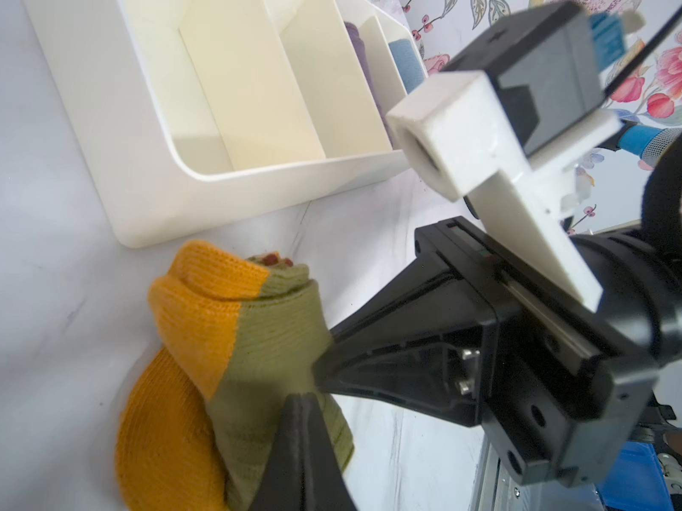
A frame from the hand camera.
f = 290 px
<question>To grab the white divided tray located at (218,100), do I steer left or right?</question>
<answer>left</answer>
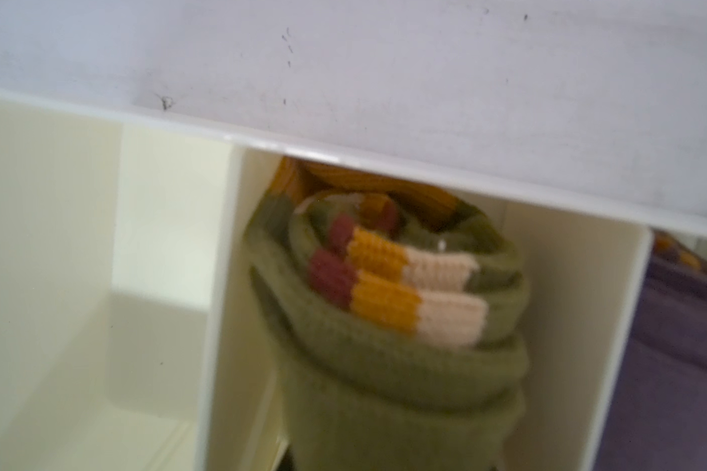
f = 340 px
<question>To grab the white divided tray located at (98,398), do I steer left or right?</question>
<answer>left</answer>
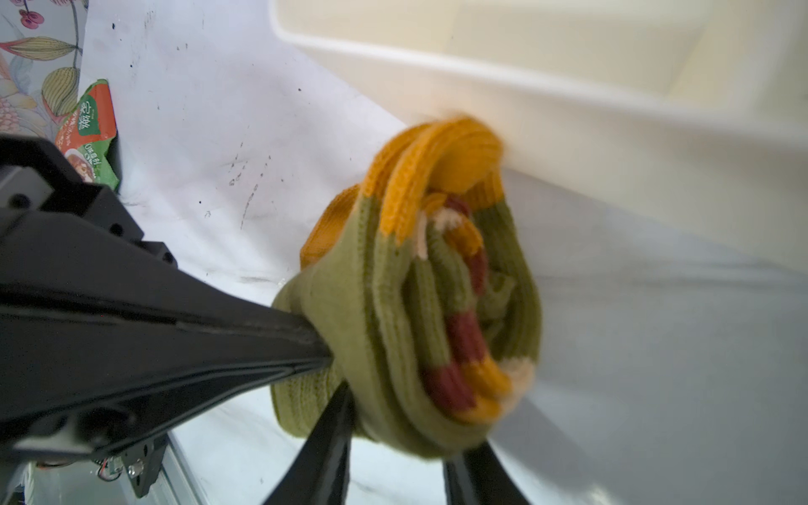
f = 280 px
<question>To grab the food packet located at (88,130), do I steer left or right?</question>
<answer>left</answer>
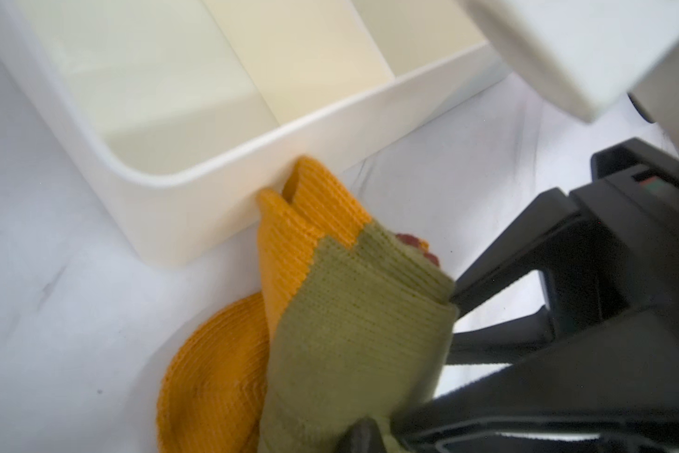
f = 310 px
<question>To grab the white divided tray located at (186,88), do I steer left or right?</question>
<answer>left</answer>
